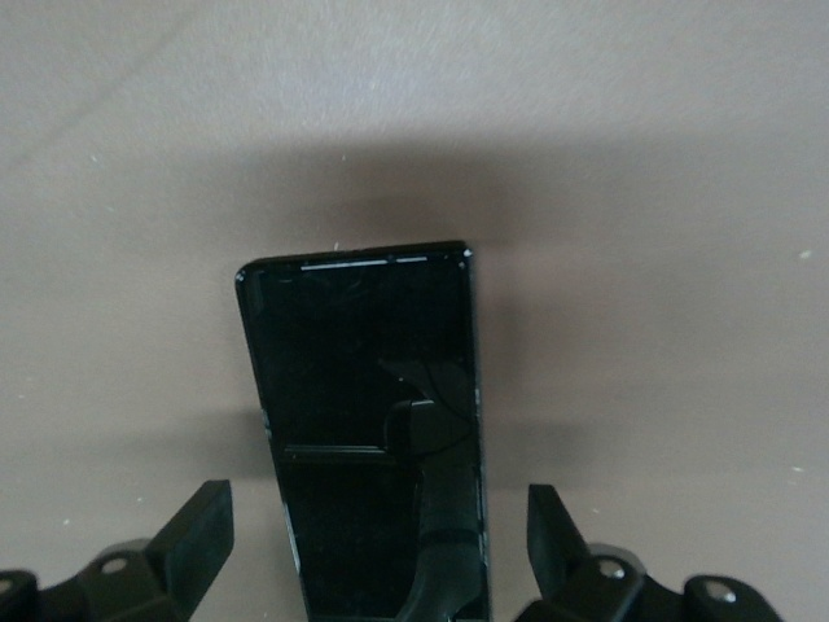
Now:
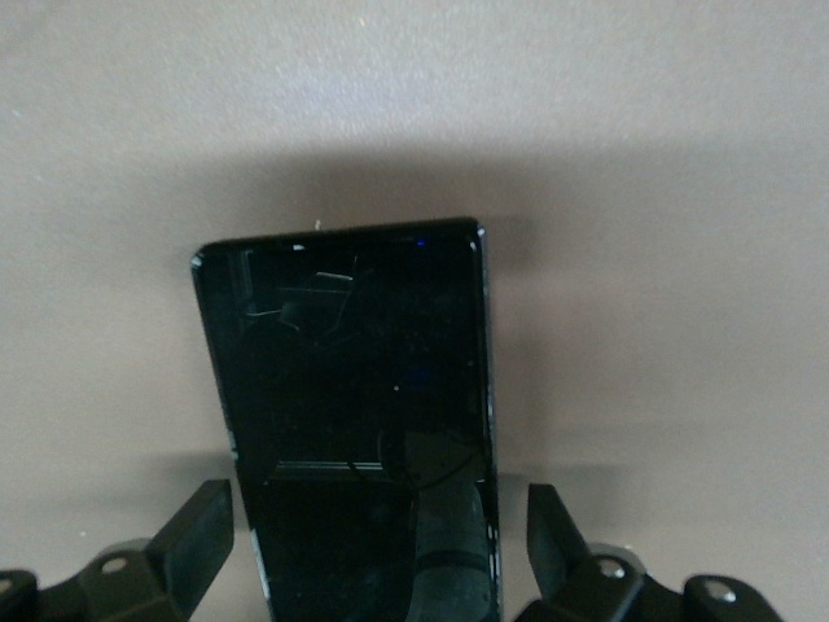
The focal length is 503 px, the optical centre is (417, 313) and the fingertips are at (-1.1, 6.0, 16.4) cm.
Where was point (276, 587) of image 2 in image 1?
[301, 542]
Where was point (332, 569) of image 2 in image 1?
[347, 527]
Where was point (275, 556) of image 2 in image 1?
[300, 516]
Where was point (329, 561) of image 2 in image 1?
[345, 520]
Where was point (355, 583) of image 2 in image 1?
[367, 539]
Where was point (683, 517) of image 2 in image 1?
[648, 471]
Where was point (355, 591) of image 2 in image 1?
[367, 545]
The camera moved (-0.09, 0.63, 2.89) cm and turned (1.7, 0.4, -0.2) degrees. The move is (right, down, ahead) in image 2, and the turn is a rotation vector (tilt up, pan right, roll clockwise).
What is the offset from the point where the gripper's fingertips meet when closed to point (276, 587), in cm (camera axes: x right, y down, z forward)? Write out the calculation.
Same point in image 1: (301, 542)
Lens distortion: small
Without the rotation = (301, 542) rotated by (-1.7, -0.4, 0.2) degrees = (295, 560)
Disparity in y = 560 − 587 = -27 px
Pixels from centre = 560 − 313 = 247 px
Depth = (focal length × move down − pixels from centre × move ahead) / disparity = (503 × 0.63 − 247 × 2.89) / (-27) = (316.89 − 713.83) / (-27) = -396.94 / (-27) = 14.7 cm
Right of the camera = (x − centre x) × depth / focal length = (276 − 417) × 14.7 / 503 = -4.1 cm
Down from the camera = (y − centre y) × depth / focal length = (587 − 313) × 14.7 / 503 = 8.0 cm
Offset = (right, down, depth) − fingertips = (-4.1, 8.0, 14.7) − (-1.1, 6.0, 16.4) = (-3.0, 2.0, -1.7) cm
Would the fingertips close on that exact spot? no
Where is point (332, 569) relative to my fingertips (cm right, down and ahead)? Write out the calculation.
Same point in image 1: (347, 527)
Lens distortion: small
Without the rotation = (347, 527) rotated by (-1.7, -0.4, 0.2) degrees = (342, 545)
Disparity in y = 545 − 569 = -24 px
Pixels from centre = 545 − 313 = 232 px
Depth = (focal length × move down − pixels from centre × move ahead) / disparity = (503 × 0.63 − 232 × 2.89) / (-24) = (316.89 − 670.48) / (-24) = -353.59 / (-24) = 14.7 cm
Right of the camera = (x − centre x) × depth / focal length = (332 − 417) × 14.7 / 503 = -2.5 cm
Down from the camera = (y − centre y) × depth / focal length = (569 − 313) × 14.7 / 503 = 7.5 cm
Offset = (right, down, depth) − fingertips = (-2.5, 7.5, 14.7) − (-1.1, 6.0, 16.4) = (-1.4, 1.5, -1.7) cm
Would the fingertips close on that exact spot? maybe
